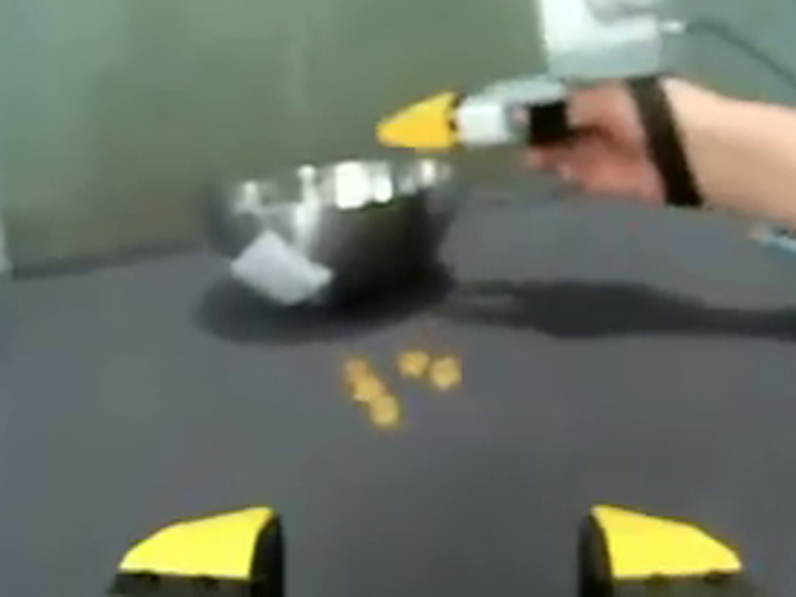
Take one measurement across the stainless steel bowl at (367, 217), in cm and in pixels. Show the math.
True size ~ 16.9 cm
Edge pixels: (213, 244), (449, 223)
Apparent size = sqrt((449 - 213)**2 + (244 - 223)**2) = 237 px
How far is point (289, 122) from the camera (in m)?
0.776
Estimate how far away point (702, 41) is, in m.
1.186
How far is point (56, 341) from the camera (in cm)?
40.6
